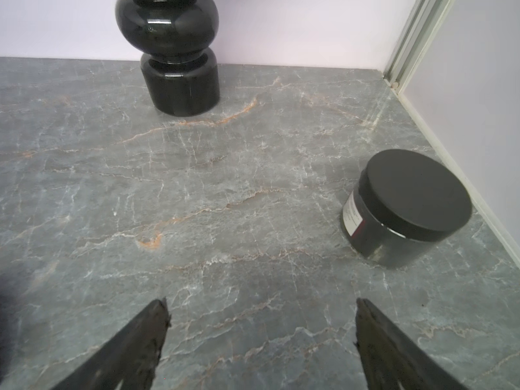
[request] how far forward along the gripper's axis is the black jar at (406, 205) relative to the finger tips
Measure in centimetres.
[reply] Around 6.4 centimetres
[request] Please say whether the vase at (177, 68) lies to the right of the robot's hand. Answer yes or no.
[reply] No
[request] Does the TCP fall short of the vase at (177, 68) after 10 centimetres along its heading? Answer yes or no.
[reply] Yes
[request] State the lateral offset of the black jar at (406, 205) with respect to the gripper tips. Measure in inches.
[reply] Right 3.9 inches
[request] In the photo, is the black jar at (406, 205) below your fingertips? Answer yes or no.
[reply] No
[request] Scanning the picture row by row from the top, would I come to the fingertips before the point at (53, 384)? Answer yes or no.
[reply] Yes
